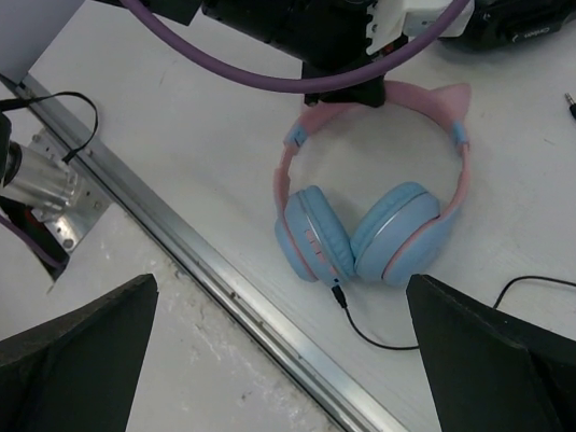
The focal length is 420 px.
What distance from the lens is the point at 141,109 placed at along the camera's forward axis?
0.565m

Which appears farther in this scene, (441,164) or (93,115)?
(93,115)

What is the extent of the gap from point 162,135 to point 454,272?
38.1 cm

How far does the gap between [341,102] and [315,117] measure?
0.031 meters

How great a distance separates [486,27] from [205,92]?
12.73 inches

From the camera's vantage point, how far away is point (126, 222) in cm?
50.9

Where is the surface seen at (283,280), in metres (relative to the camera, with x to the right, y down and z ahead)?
(-0.004, 0.064, 0.424)

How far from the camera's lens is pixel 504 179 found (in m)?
0.377

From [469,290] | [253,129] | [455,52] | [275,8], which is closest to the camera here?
[275,8]

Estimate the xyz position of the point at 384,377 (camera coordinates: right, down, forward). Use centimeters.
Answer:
(8.4, 13.9, 36.4)

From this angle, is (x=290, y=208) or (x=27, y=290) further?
(x=27, y=290)

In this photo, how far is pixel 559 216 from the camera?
1.158 ft

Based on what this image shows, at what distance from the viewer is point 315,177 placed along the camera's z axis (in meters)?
0.443

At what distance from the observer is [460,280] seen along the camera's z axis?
0.366 meters

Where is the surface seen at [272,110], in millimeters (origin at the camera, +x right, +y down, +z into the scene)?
(-17, -121, 488)

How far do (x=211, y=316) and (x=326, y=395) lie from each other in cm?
13.9

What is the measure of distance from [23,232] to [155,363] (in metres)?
0.274

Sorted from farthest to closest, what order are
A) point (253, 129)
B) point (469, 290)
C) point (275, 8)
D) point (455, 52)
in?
point (253, 129) → point (455, 52) → point (469, 290) → point (275, 8)

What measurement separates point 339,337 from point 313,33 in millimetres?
258

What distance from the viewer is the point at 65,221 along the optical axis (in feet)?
1.763

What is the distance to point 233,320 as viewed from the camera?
1.401 feet

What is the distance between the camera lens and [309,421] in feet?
1.215

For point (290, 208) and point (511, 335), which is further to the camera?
point (290, 208)
